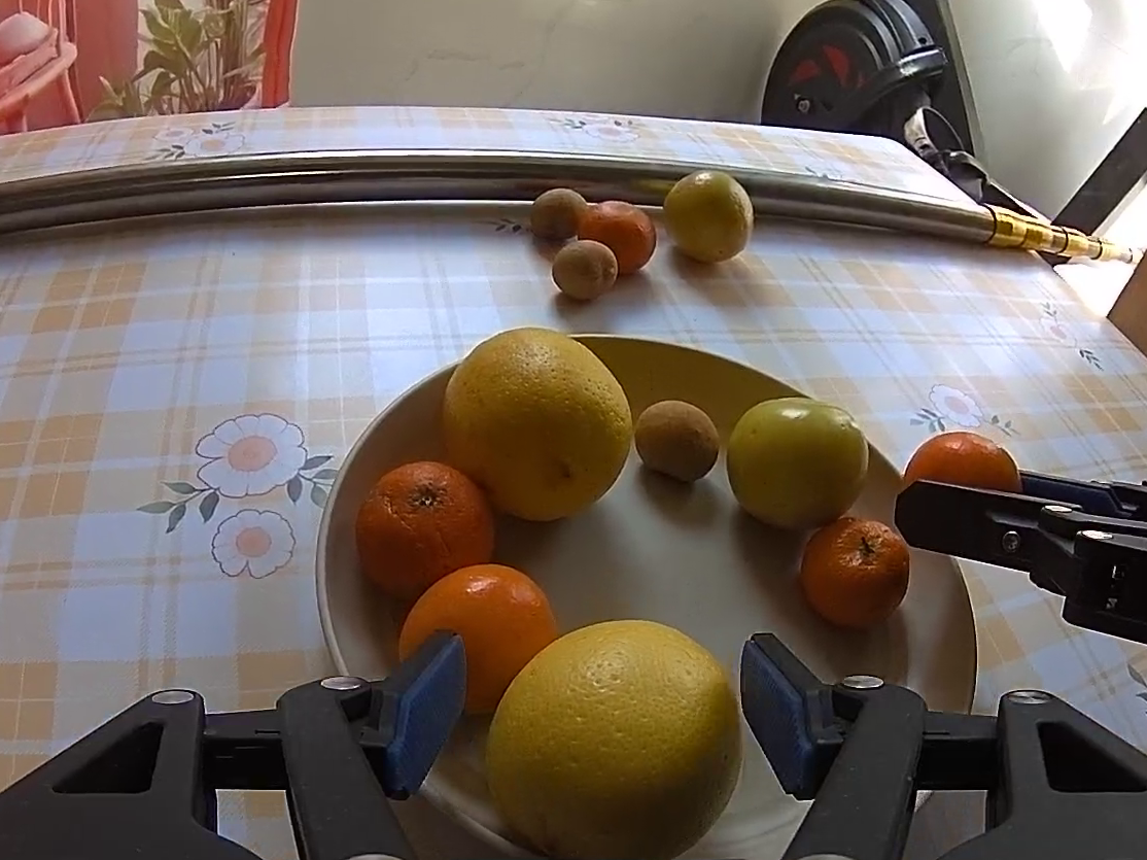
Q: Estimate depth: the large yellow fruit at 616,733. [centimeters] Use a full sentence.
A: The z-distance from the camera to the large yellow fruit at 616,733 is 13.9 cm.
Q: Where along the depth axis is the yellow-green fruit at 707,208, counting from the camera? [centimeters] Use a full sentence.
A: Along the camera's viewing axis, the yellow-green fruit at 707,208 is 36.1 cm out.
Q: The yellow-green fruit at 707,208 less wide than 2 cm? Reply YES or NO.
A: NO
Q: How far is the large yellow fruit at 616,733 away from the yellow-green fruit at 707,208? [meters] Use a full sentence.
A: Going straight from the large yellow fruit at 616,733 to the yellow-green fruit at 707,208 covers 0.288 m.
